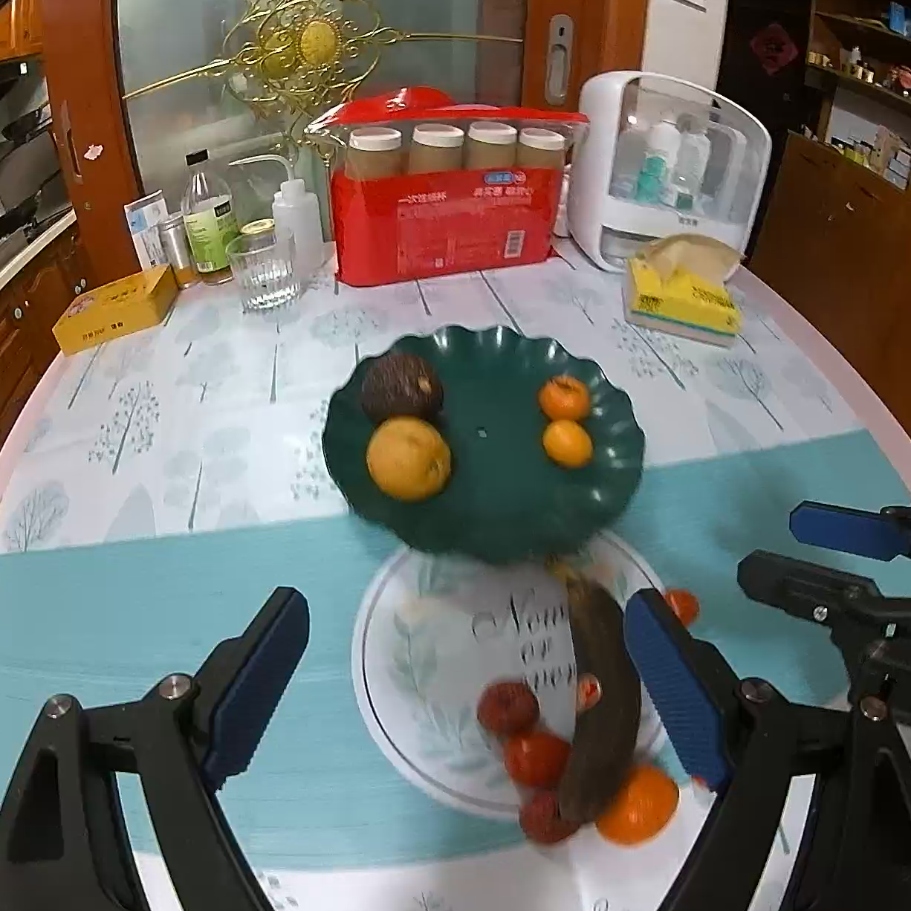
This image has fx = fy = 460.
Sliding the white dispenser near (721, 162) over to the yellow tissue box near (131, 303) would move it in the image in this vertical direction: down.
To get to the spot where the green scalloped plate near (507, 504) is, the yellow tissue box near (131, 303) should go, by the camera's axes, 0.456 m right, 0.239 m down and 0.131 m back.
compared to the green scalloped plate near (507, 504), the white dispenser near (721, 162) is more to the right in this shot.
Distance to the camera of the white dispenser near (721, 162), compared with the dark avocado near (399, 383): farther.
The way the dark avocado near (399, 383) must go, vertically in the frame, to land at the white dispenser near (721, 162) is up.
